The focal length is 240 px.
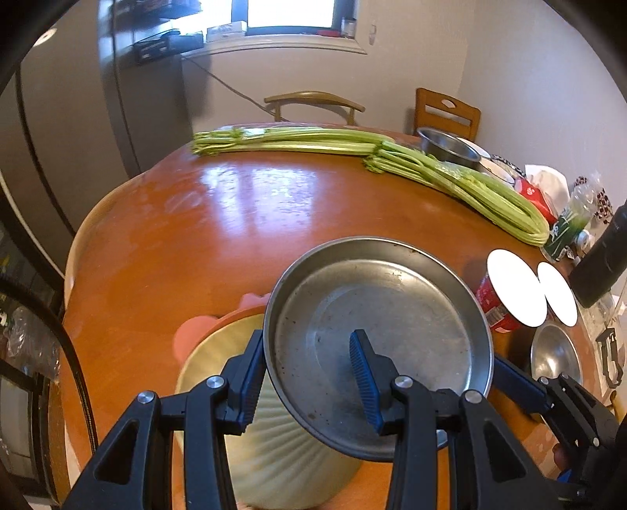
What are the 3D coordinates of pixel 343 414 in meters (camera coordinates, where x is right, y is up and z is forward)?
(0.016, -0.070, 0.105)

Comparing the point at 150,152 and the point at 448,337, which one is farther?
the point at 150,152

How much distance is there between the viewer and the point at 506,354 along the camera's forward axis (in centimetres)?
20.2

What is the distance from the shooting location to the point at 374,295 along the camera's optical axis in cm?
15.5

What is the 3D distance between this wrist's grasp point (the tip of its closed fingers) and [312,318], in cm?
1.2

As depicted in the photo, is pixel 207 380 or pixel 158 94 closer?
pixel 207 380

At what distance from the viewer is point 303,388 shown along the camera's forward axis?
0.112 meters

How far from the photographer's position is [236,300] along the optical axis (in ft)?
0.747

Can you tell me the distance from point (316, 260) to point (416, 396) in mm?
101

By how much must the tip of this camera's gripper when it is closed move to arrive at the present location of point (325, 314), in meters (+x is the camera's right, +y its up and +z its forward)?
(0.009, 0.010, 0.013)

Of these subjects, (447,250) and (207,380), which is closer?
(207,380)

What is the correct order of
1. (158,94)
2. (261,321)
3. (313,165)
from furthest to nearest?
(158,94)
(313,165)
(261,321)

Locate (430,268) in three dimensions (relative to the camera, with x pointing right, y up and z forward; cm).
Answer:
(8.5, 0.3, 15.6)

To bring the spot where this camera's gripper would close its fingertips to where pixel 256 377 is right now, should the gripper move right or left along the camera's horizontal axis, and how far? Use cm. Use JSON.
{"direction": "left", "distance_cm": 2.2}

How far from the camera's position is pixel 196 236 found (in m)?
0.276

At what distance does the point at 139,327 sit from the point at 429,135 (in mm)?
655

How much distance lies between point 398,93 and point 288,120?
24.74 inches

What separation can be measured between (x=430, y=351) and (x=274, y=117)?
130.8 cm

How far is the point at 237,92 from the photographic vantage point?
0.920m

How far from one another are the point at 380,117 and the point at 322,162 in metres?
1.022

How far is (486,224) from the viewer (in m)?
0.350

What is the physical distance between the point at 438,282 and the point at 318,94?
1177 mm

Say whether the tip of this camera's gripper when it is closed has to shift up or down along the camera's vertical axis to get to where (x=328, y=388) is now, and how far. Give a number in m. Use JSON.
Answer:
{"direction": "down", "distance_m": 0.026}

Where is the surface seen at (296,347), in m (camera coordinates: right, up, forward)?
(-0.008, -0.040, 0.126)

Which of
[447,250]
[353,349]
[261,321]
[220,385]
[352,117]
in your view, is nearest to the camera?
[220,385]

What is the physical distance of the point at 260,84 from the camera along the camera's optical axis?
90.9cm

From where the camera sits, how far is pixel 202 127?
1033mm
